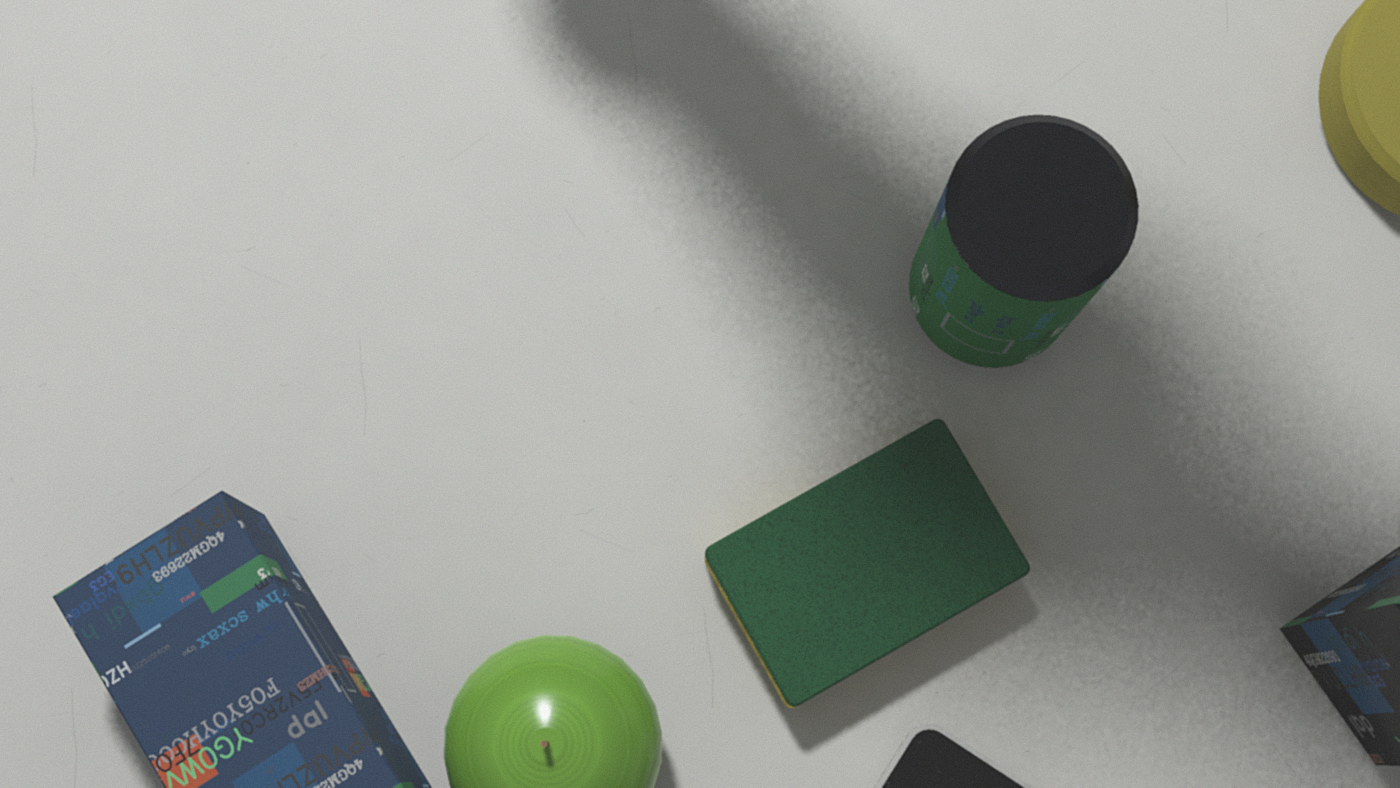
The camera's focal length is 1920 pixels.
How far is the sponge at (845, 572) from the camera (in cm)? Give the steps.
Actual span ≈ 10.6 cm
Edges: (743, 631), (986, 492)
Apparent span = √((986 − 743)² + (631 − 492)²) = 280 px
Distance = focal length × actual span ÷ apparent span = 1920 × 10.6 ÷ 280 = 72.7 cm
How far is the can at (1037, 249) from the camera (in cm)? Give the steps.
Actual span ≈ 6.2 cm
Edges: (937, 205), (1107, 280)
Apparent span = √((1107 − 937)² + (280 − 205)²) = 186 px
Distance = focal length × actual span ÷ apparent span = 1920 × 6.2 ÷ 186 = 64.0 cm
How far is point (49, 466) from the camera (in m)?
0.758
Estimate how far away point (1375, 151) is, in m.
0.749
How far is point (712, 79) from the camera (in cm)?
78.8
